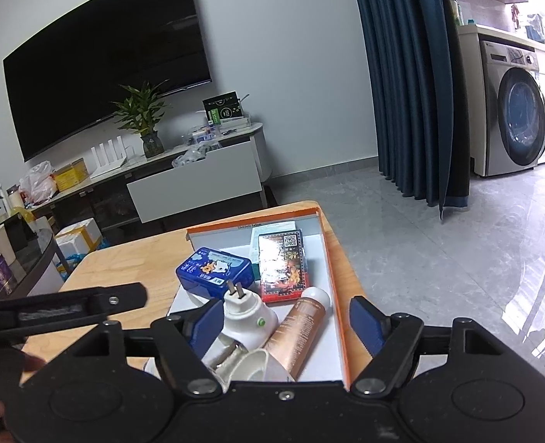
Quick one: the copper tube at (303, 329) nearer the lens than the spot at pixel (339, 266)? yes
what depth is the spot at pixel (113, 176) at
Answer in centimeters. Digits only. 128.8
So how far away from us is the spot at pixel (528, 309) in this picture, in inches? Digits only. 23.1
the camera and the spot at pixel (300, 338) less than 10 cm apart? no
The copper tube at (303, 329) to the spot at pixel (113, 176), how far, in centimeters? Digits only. 135.5
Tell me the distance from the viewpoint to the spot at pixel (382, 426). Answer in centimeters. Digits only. 4.0
